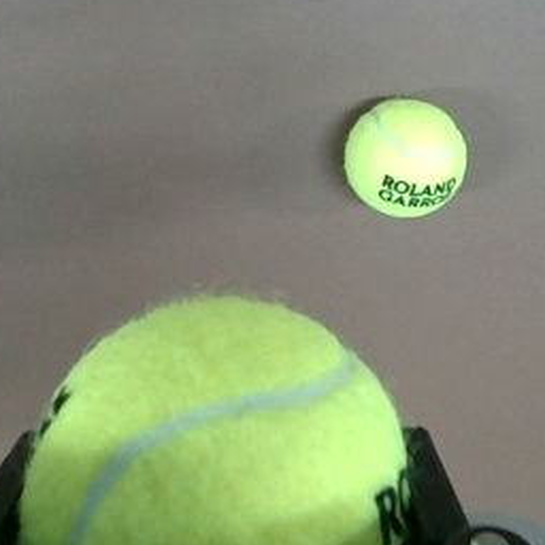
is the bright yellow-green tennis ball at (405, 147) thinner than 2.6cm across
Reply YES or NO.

NO

